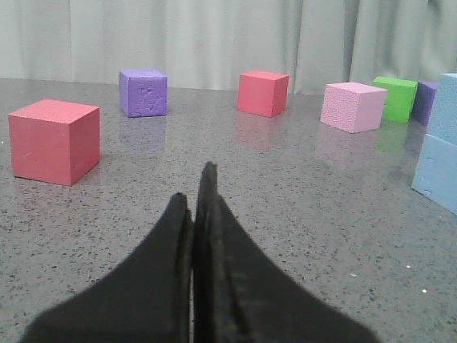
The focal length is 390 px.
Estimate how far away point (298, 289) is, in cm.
6.5
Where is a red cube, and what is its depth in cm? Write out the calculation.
Position in the image: (53, 141)
Edge pixels: (10, 142), (100, 142)
Size in the image = 100 - 10 = 90 px
Real size ~ 8.3 cm
Distance from the camera = focal length * real size / size in the image = 390 * 8.3 / 90 = 36.0 cm
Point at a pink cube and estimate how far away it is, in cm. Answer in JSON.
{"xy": [353, 106], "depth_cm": 56.0}
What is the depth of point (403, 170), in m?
0.45
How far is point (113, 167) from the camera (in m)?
0.41
